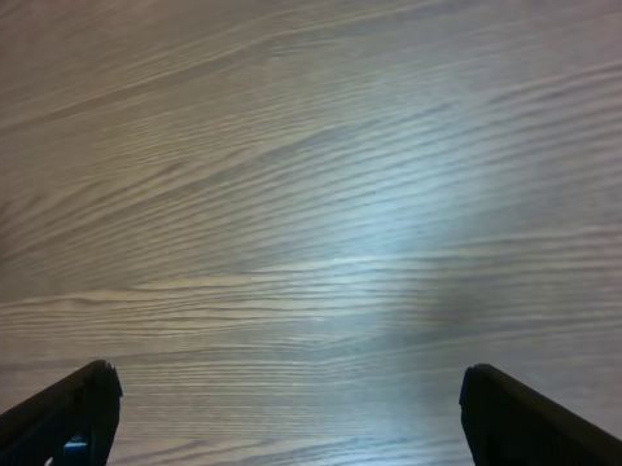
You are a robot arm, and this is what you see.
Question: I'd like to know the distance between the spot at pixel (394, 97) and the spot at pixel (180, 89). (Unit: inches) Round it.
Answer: 9 in

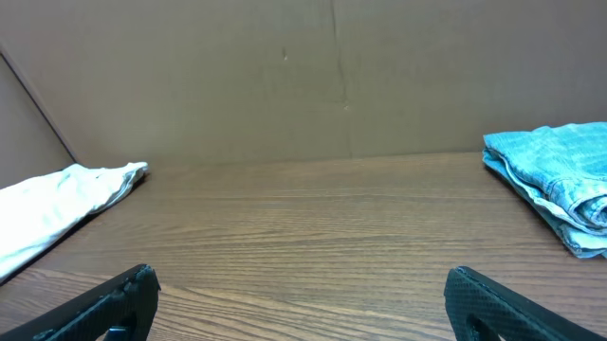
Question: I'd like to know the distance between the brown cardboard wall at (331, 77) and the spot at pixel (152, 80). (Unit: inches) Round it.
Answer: 16 in

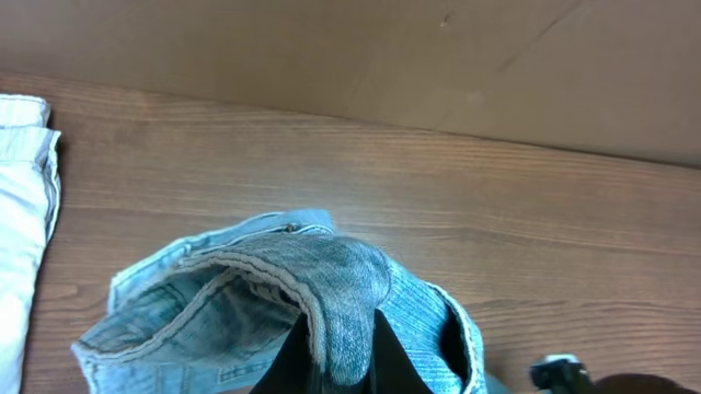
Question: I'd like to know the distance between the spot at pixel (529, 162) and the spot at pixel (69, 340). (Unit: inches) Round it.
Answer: 26 in

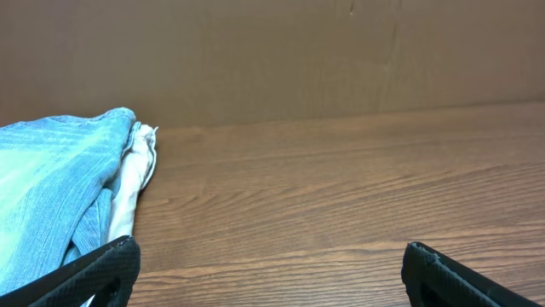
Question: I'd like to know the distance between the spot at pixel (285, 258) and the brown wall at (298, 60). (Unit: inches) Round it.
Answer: 16 in

